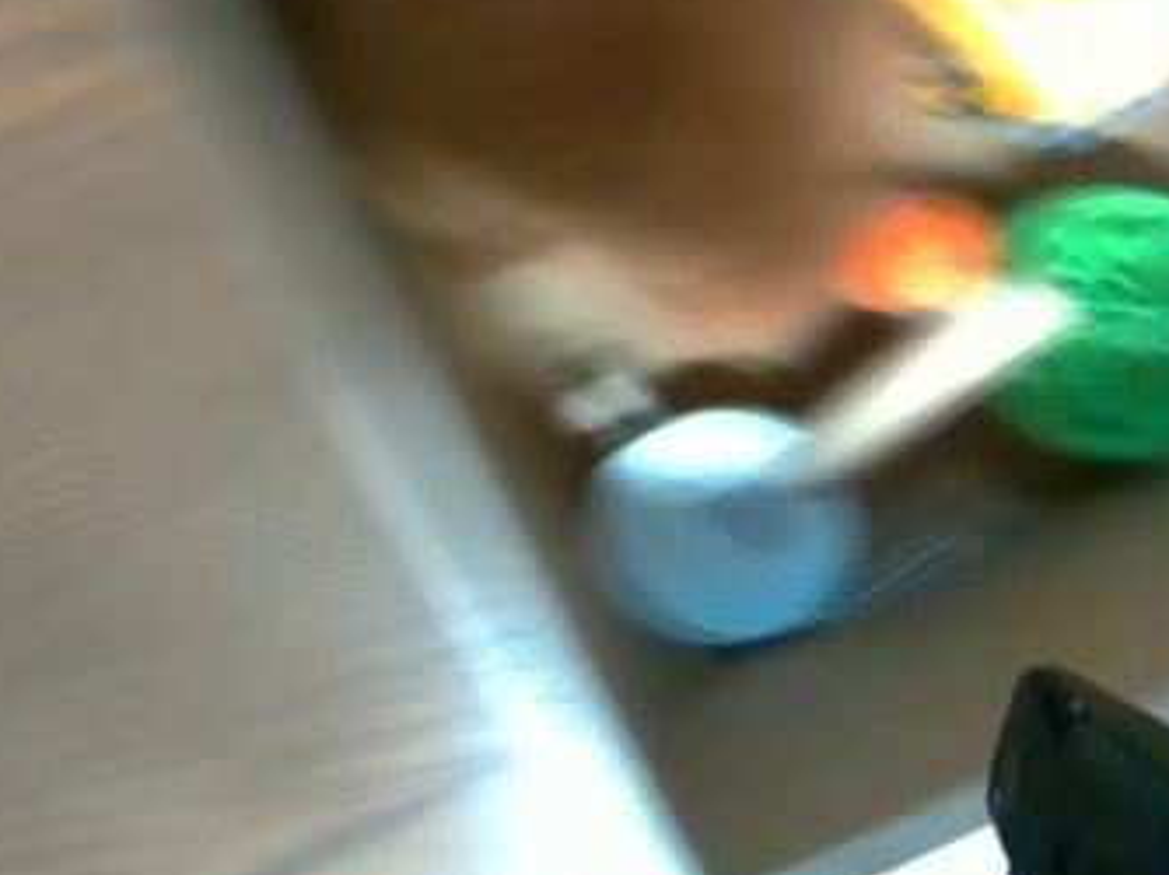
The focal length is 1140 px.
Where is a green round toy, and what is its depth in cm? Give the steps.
Location: (1160, 379)
Endpoints: (1139, 463), (1156, 195)
Span in pixels = √((1156 - 1139)² + (463 - 195)²) = 269 px
Actual span ≈ 5.4 cm
Distance from the camera = focal length × actual span / span in pixels = 1140 × 5.4 / 269 = 22.9 cm
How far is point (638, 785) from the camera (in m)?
0.153
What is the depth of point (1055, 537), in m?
0.230
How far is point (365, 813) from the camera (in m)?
0.267
